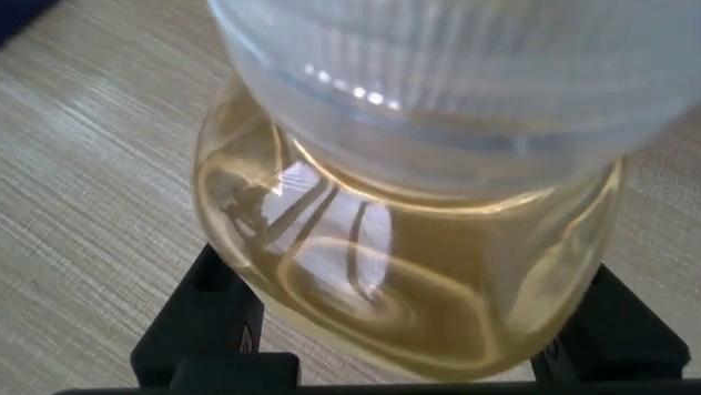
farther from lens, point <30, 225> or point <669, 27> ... point <669, 27>
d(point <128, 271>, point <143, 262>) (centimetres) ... 0.8
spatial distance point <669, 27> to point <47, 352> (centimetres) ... 38.4
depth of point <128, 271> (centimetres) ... 17.3
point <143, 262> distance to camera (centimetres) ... 17.5
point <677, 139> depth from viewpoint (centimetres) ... 20.7
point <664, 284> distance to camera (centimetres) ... 17.5
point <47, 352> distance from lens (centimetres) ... 15.8
